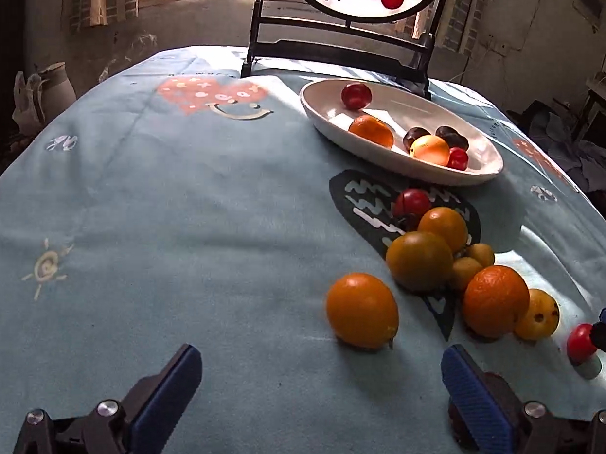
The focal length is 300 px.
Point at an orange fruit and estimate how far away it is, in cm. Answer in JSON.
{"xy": [362, 311], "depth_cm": 13.7}
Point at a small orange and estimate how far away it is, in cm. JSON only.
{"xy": [367, 127], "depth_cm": 25.0}
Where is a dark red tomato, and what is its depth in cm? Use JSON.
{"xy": [357, 94], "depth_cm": 33.1}
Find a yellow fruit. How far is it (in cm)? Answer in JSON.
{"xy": [540, 320], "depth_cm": 15.8}
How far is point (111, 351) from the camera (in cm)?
12.1
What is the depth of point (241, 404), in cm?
12.3
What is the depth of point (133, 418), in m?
0.06
